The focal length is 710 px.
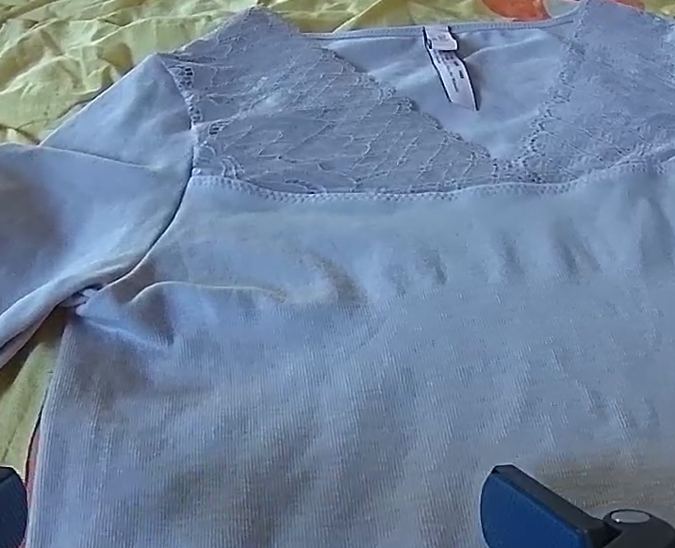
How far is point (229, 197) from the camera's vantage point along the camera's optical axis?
253mm

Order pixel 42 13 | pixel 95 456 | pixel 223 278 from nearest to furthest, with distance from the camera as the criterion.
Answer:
1. pixel 95 456
2. pixel 223 278
3. pixel 42 13

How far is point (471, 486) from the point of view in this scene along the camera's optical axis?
0.164 m

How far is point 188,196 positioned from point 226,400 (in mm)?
96

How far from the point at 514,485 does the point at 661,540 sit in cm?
4.3

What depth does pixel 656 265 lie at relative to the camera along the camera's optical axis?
21.1 cm

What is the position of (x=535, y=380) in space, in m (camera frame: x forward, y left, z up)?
(0.185, -0.054, -0.028)

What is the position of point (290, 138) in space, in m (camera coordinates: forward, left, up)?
(0.273, 0.018, 0.053)

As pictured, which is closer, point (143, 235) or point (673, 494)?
point (673, 494)

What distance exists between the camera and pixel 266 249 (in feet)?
0.761

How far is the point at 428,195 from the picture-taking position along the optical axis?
9.52 inches

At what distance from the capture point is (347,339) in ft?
0.663

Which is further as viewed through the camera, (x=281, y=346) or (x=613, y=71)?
(x=613, y=71)

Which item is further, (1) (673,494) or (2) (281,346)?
(2) (281,346)

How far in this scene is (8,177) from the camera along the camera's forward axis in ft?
0.854

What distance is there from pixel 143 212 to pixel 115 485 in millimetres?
115

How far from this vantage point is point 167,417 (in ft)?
0.609

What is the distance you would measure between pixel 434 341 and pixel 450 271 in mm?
28

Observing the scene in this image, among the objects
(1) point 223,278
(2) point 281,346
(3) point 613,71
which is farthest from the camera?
(3) point 613,71

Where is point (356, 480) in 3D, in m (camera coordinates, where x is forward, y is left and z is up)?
(0.169, -0.005, -0.051)

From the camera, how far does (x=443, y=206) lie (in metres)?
0.237

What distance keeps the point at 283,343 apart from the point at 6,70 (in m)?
0.273

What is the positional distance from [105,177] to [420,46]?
0.163 meters
